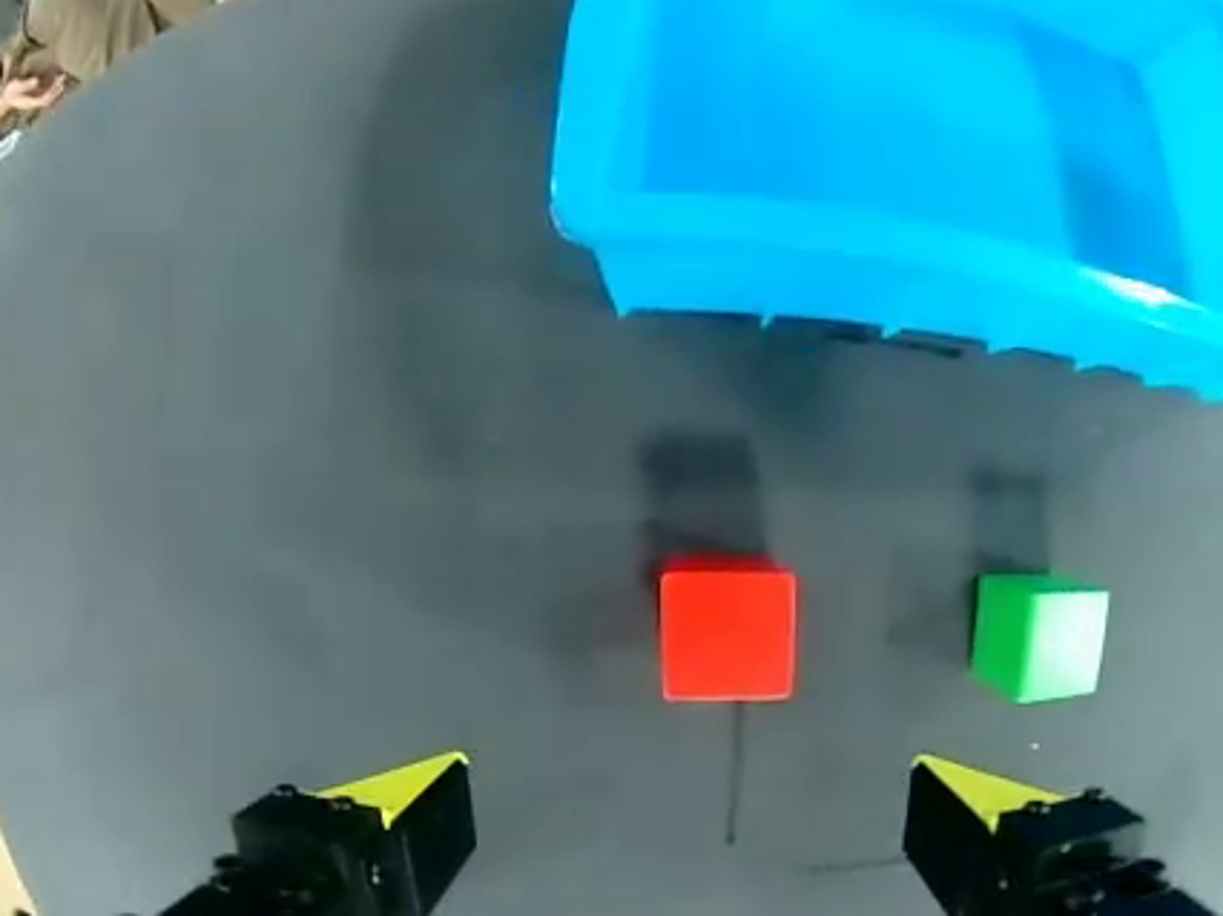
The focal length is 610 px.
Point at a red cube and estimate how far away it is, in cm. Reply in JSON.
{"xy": [724, 633], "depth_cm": 13.1}
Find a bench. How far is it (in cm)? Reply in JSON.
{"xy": [262, 417], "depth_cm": 14.8}
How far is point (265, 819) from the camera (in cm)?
6.2
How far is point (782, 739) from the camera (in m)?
0.163
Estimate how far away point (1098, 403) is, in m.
0.158
